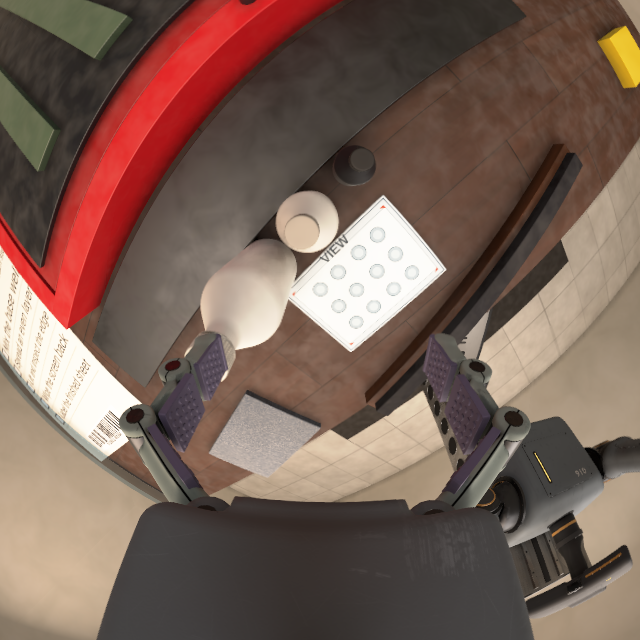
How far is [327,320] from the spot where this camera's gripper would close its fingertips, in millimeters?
318

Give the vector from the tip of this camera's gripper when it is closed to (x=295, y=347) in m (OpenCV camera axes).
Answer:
(-0.046, 0.033, 0.348)

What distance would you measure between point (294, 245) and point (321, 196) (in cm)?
8.4

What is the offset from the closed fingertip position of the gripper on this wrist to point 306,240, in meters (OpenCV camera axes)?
(-0.014, -0.084, 0.086)

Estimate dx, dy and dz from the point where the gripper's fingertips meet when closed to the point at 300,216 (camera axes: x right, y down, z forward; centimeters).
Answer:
(-1.9, -10.2, 7.7)

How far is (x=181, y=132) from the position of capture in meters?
0.289

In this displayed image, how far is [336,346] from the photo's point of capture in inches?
19.10

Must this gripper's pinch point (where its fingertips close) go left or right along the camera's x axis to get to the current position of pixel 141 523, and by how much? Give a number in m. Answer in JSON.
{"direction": "left", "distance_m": 0.038}

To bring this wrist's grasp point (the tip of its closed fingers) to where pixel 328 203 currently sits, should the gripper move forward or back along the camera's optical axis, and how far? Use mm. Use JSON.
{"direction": "forward", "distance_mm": 132}

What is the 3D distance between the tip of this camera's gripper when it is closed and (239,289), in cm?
13.4

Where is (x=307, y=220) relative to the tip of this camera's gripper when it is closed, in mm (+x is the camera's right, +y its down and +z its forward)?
(-13, -99, 78)

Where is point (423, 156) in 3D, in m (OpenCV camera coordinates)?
(0.153, -0.241, 0.335)

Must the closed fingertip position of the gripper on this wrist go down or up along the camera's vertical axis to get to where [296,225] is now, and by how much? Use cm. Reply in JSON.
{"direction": "up", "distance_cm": 9.5}

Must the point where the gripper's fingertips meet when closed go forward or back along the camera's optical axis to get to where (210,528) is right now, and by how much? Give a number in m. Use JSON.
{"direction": "back", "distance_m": 0.102}

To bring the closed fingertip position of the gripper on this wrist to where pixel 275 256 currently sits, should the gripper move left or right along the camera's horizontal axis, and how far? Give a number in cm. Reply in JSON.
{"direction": "left", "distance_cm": 5.7}

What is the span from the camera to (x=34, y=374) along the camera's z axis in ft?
1.882

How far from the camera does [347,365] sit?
0.504 meters

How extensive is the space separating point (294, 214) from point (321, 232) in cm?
3.2

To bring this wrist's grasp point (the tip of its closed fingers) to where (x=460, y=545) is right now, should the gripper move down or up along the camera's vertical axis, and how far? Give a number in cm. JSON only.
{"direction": "down", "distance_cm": 2.3}
